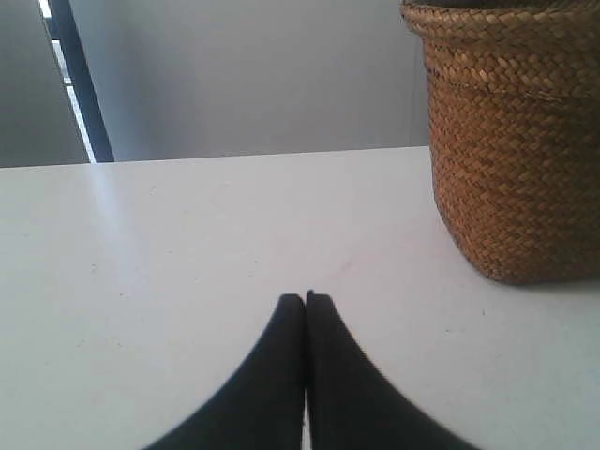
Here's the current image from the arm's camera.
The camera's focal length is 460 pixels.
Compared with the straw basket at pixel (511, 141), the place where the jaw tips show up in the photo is lower.
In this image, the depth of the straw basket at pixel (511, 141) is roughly 0.35 meters.
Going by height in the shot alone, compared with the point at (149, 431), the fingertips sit higher.
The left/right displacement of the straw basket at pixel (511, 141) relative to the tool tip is 0.16 meters to the right.
